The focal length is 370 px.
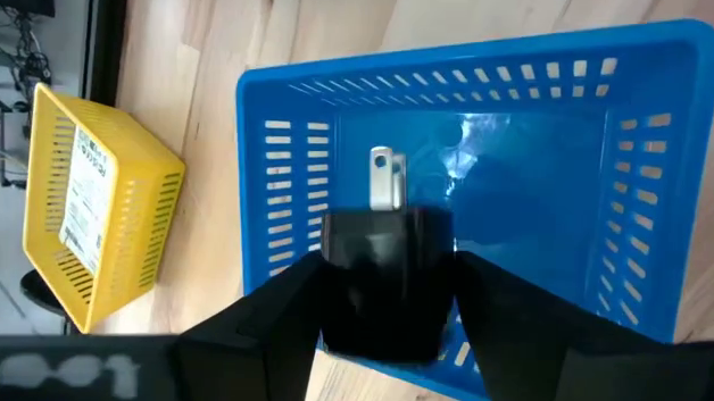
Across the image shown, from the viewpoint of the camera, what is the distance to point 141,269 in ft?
0.93

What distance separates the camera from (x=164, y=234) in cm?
28.7

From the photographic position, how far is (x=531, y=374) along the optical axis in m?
0.07

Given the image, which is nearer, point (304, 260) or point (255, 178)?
point (304, 260)

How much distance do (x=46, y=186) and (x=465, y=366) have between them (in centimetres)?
33.5

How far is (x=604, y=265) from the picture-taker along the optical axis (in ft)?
0.45

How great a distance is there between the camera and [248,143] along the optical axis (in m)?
0.16

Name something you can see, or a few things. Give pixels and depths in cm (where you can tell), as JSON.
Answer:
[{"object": "yellow basket", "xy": [106, 212]}, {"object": "blue basket", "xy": [470, 59], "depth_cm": 10.8}, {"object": "boxy matte-black block", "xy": [388, 242], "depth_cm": 8.9}]

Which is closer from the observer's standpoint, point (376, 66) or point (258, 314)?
point (258, 314)

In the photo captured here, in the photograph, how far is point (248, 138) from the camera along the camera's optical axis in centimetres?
15.8

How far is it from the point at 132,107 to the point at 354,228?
28.9 centimetres

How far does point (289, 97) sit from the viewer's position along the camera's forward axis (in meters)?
0.17

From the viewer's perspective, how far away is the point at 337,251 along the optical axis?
94 mm

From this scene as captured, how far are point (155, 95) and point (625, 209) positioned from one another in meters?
0.30

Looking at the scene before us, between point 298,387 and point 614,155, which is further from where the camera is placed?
point 614,155

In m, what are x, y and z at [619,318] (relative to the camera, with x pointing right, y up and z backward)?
(0.083, -0.037, -0.115)

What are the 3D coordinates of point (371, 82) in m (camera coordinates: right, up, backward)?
(0.005, 0.045, -0.141)

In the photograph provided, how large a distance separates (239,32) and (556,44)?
194mm
